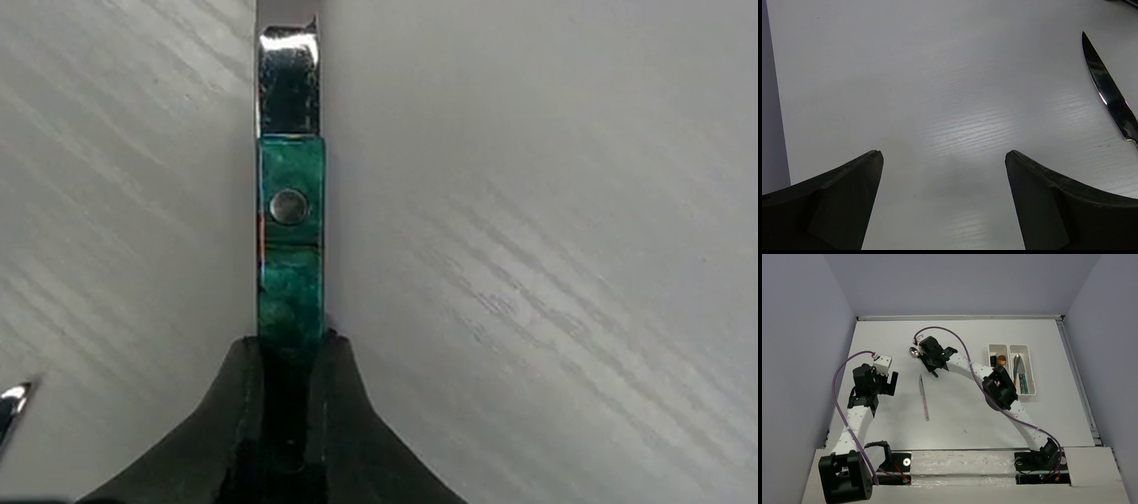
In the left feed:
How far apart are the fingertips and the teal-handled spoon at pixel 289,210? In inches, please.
Estimated at 1 inch.
